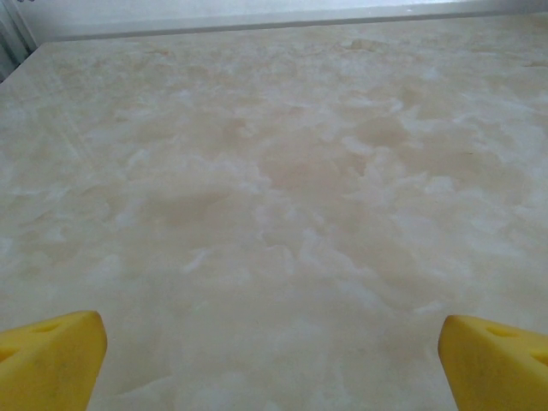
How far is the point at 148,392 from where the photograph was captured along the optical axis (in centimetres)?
14.0

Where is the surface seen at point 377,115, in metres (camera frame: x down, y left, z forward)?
(-0.072, -0.084, 0.259)

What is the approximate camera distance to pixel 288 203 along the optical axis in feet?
0.67

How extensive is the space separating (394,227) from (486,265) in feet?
0.16

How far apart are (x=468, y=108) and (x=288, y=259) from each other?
0.20 m

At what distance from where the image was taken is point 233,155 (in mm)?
238

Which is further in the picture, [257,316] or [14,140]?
[14,140]

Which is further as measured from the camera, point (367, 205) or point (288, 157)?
point (288, 157)

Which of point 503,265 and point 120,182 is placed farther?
point 120,182

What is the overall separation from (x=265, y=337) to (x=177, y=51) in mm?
318

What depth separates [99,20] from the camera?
402mm

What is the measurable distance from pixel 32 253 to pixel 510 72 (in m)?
0.39

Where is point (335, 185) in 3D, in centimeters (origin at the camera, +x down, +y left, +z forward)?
(-1.4, -4.2, 21.3)

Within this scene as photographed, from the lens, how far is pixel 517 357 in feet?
0.22

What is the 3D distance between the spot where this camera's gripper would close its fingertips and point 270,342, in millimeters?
63

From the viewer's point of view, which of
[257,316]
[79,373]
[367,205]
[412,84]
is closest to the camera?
[79,373]

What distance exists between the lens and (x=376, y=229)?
18.9cm

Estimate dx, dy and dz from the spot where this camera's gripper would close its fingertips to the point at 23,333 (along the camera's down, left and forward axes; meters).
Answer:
(-0.005, 0.057, -0.017)

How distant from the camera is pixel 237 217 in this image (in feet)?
0.66

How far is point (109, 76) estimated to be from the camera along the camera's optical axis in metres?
0.33

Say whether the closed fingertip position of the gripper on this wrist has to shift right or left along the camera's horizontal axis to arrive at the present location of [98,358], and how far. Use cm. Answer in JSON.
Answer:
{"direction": "left", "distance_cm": 4.8}

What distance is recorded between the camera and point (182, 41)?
371 mm

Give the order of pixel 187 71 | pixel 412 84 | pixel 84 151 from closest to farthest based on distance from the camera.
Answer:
pixel 84 151 < pixel 412 84 < pixel 187 71

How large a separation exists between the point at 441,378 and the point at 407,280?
4.6 cm

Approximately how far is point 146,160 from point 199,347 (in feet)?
0.47

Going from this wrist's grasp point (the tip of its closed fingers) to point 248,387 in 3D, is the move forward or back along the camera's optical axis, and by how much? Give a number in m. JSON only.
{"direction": "forward", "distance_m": 0.046}

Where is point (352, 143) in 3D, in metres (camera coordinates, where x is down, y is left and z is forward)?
(-0.046, -0.060, 0.239)
